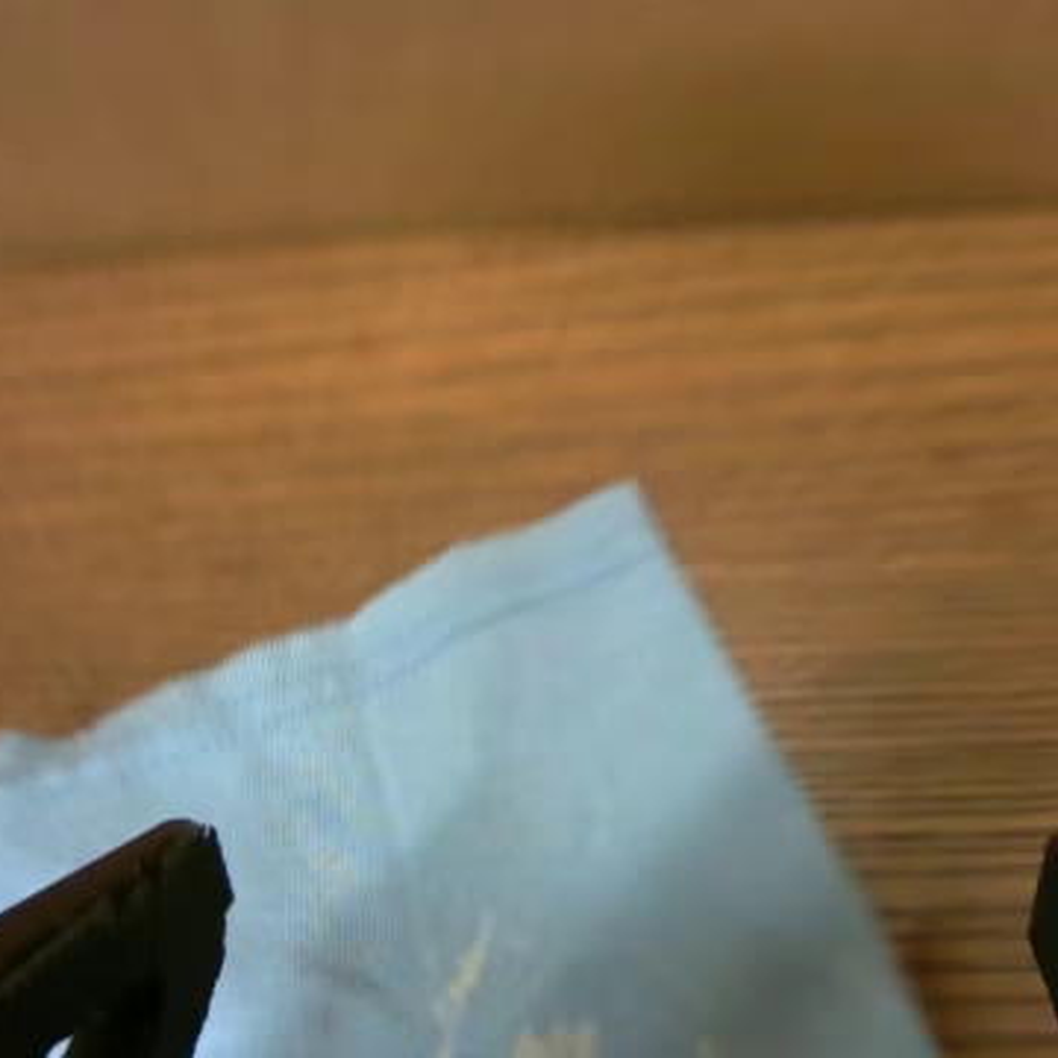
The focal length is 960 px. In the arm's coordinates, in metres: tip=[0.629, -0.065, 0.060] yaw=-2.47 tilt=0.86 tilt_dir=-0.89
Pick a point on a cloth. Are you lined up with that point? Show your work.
Cloth: pixel (542, 883)
Where the gripper would land if lowered straight down: (636, 908)
Offset right in the picture ≈ -0.015 m
Offset up in the picture ≈ 0.004 m
Picture right, in the arm's axes = (cos(yaw), sin(yaw)) = (cos(-2.47), sin(-2.47)) = (-0.783, -0.622)
Picture up, in the arm's axes = (-sin(yaw), cos(yaw)) = (0.622, -0.783)
Move = offset right × picture right + offset up × picture up = -0.015 × (-0.783, -0.622) + 0.004 × (0.622, -0.783) = (0.014, 0.006) m
New position = tip + move = (0.629, -0.065) + (0.014, 0.006) = (0.643, -0.059) m
Distance to move = √(0.014² + 0.006²) = 0.015 m
Lined up (within 0.02 m)? 0.015 < 0.02, so yes
